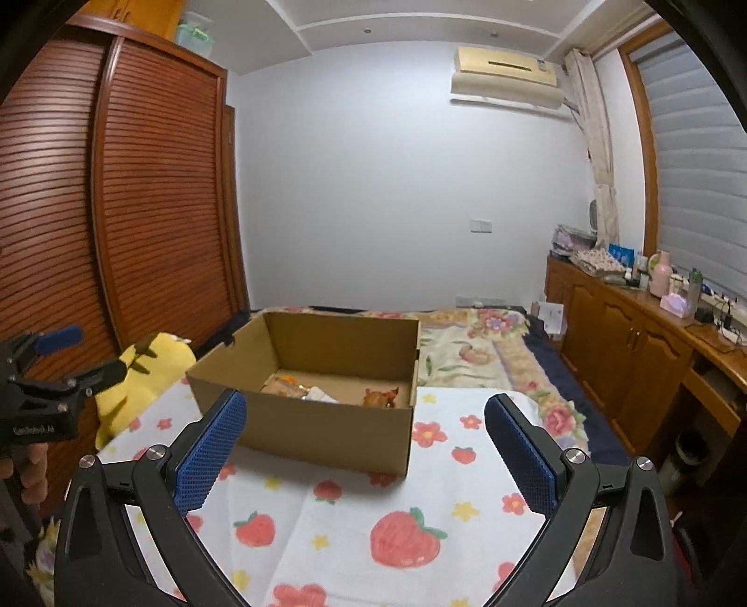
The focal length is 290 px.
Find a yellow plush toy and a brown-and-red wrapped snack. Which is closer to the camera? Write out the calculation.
Yellow plush toy: at (144, 373), depth ≈ 63.6 cm
Brown-and-red wrapped snack: at (381, 396), depth ≈ 43.2 cm
Compare the depths: 43.2 < 63.6
Closer: brown-and-red wrapped snack
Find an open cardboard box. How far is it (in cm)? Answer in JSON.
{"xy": [322, 434], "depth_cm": 30.9}
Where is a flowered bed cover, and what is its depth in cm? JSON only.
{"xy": [471, 345], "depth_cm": 117.8}
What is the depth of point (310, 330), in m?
0.530
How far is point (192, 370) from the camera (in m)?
0.345
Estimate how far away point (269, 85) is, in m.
1.750
